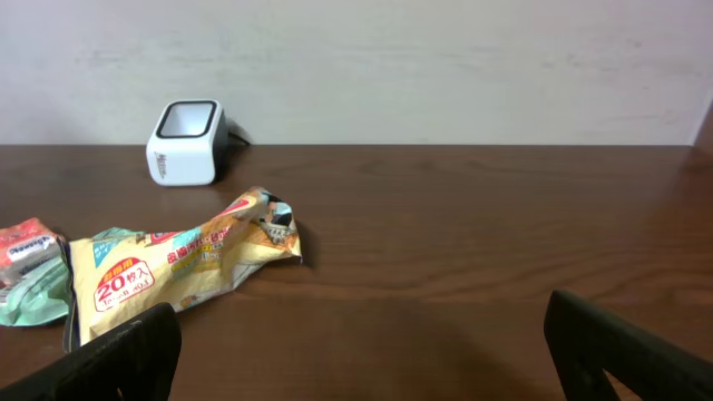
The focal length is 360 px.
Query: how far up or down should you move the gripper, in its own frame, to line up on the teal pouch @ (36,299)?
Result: 11.8 cm down
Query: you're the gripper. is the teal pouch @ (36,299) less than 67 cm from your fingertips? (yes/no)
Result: Yes
